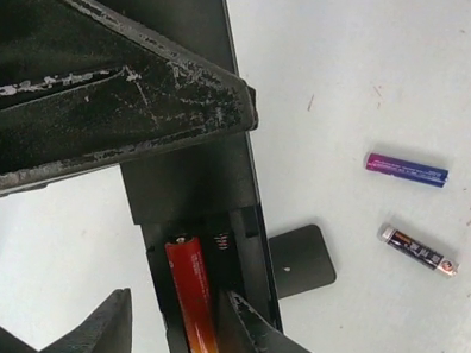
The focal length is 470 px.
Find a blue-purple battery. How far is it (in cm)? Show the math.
Pixel: (409, 170)
Edge pixels: (368, 160), (446, 179)
Span in the image = √((446 − 368)² + (179 − 160)²) = 80 px
Physical span ≈ 4.3 cm
Depth = focal length × physical span ÷ span in the image = 470 × 4.3 ÷ 80 = 25.3 cm
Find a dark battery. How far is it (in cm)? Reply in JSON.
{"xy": [391, 235], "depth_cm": 26.3}
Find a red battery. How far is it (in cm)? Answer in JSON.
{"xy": [186, 253], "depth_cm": 13.5}
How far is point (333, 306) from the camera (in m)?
0.279
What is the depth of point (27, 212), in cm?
36.1
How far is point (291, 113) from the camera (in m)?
0.296
